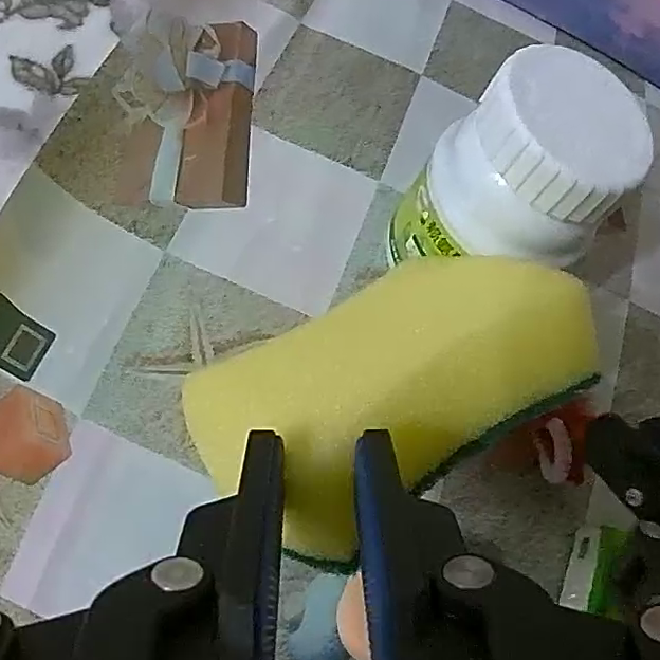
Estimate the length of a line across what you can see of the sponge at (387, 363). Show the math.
Actual size ≈ 4.4 cm
Endpoints: (353, 297), (443, 470)
Size in the image = √((443 − 353)² + (470 − 297)²) = 195 px
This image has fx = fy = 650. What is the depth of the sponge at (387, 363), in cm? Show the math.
Depth = focal length × actual size ÷ size in the image = 650 × 4.4 ÷ 195 = 14.7 cm
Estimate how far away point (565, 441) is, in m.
0.233
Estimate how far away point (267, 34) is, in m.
0.279
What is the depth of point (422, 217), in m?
0.202
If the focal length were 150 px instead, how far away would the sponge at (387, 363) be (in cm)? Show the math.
Depth = focal length × actual size ÷ size in the image = 150 × 4.4 ÷ 195 = 3.4 cm
